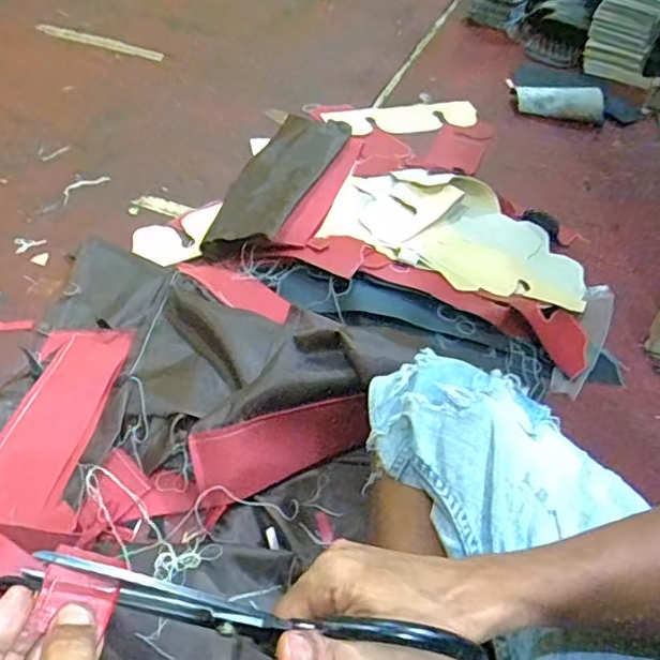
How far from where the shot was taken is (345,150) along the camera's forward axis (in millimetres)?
1170

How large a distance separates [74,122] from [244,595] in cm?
100.8

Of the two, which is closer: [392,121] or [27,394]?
[27,394]

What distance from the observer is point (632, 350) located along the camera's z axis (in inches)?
34.61

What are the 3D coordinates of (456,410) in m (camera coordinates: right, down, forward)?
(0.101, 0.064, 0.496)

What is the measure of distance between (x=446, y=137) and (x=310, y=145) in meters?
0.341

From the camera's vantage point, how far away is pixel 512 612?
1.054 feet

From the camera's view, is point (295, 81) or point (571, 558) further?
point (295, 81)

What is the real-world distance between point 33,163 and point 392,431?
35.98 inches

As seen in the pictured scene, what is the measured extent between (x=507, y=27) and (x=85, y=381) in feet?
5.205

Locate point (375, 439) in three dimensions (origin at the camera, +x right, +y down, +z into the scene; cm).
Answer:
(3.9, 9.3, 53.1)

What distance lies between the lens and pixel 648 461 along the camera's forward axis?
0.768m

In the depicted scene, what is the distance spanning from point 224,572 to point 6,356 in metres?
0.415

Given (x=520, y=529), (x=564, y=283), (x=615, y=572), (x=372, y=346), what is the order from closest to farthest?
1. (x=615, y=572)
2. (x=520, y=529)
3. (x=372, y=346)
4. (x=564, y=283)

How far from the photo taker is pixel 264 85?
4.912ft

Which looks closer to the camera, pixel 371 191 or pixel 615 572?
pixel 615 572

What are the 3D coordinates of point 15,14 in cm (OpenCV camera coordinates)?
(-77.1, -77.4, 153.3)

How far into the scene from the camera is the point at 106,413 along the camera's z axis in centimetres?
68.9

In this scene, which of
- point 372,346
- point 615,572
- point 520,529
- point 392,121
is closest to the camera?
point 615,572

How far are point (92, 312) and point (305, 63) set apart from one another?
3.561 ft

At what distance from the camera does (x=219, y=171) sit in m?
1.128

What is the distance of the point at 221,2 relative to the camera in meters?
1.672

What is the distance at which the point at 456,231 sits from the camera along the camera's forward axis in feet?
3.328
